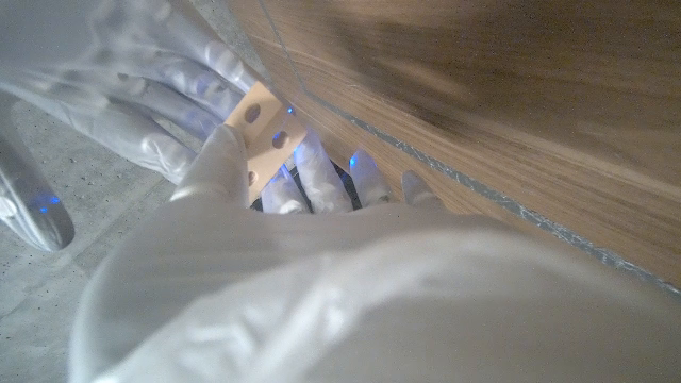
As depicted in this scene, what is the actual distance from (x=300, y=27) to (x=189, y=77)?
8.63 inches

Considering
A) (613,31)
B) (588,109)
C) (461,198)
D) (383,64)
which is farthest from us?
(461,198)

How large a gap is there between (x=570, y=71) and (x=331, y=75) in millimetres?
266

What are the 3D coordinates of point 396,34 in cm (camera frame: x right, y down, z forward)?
(5.0, -12.2, 19.2)

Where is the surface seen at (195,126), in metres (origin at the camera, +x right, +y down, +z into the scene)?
(-0.097, -0.045, 0.163)

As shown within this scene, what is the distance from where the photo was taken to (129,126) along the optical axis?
135 mm

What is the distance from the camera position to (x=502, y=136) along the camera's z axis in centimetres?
17.4

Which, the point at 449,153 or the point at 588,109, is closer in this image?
the point at 588,109

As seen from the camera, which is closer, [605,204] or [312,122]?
[605,204]

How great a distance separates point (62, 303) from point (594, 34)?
1045 millimetres

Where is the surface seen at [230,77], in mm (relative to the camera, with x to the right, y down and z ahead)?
(-70, -74, 158)

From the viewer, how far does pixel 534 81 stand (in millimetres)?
134

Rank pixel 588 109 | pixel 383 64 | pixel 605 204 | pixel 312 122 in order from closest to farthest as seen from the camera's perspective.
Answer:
pixel 588 109
pixel 605 204
pixel 383 64
pixel 312 122

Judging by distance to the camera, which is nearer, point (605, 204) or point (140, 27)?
point (140, 27)

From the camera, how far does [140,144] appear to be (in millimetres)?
137

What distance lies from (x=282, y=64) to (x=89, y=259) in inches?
26.53

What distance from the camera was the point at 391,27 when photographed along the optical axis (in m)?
0.191

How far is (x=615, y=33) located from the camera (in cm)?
9.8

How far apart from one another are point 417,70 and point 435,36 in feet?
0.115

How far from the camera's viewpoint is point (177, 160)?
14.4 centimetres

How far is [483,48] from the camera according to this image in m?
0.144

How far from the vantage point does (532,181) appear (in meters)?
0.179

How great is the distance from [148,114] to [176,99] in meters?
0.018
